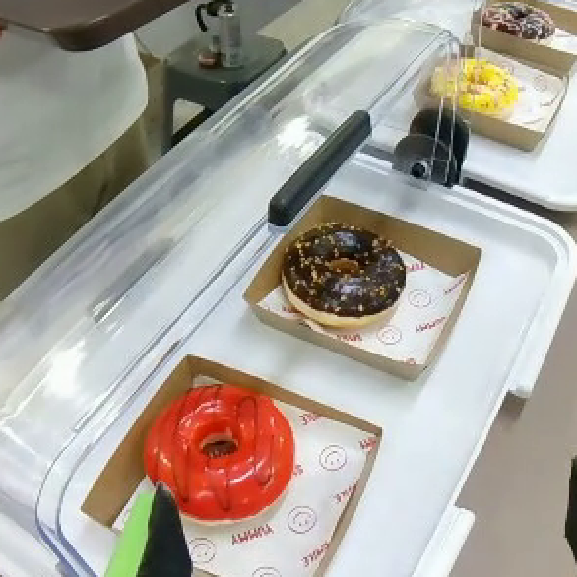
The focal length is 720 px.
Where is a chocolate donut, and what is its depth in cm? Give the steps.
Position in the image: (341, 270)
Endpoints: (283, 257), (401, 296)
Span in pixels = √((401 - 283)² + (296 - 257)²) = 124 px
True span ≈ 9.1 cm
Distance = focal length × true span / span in pixels = 720 × 9.1 / 124 = 52.8 cm
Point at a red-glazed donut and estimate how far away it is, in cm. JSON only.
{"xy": [223, 442], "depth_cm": 42.9}
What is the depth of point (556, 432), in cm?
47.3
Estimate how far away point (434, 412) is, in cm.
47.6
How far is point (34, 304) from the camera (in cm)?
31.3
